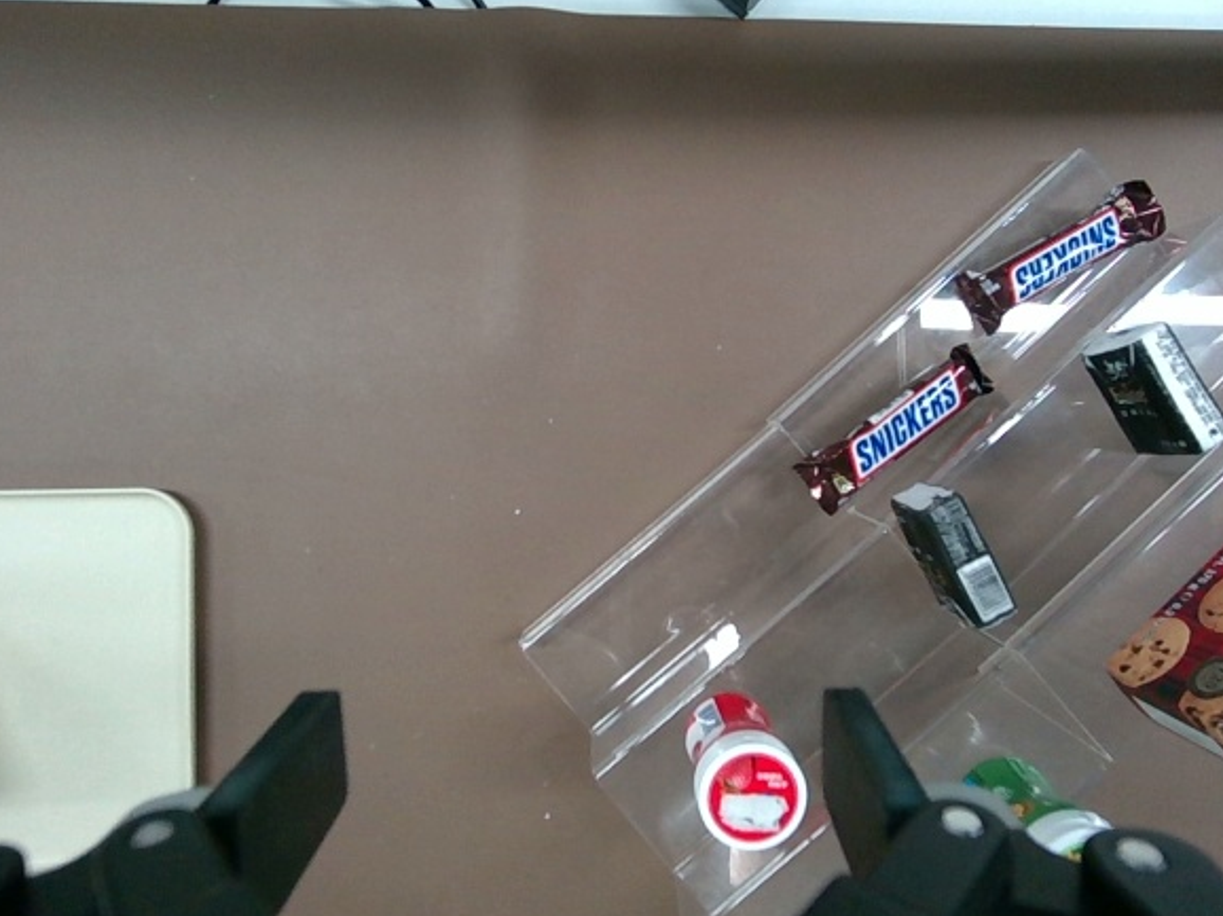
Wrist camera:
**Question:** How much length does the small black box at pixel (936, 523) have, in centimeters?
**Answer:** 8.2

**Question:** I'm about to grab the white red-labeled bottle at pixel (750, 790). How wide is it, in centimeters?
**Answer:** 4.9

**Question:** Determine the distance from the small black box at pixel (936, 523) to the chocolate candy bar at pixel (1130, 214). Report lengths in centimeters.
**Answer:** 28.4

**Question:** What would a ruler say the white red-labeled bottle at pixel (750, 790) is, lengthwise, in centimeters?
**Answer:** 7.9

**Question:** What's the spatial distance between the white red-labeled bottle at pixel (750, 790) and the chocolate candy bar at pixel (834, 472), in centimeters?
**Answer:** 20.3

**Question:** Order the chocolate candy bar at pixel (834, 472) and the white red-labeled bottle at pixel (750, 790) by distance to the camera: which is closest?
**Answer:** white red-labeled bottle

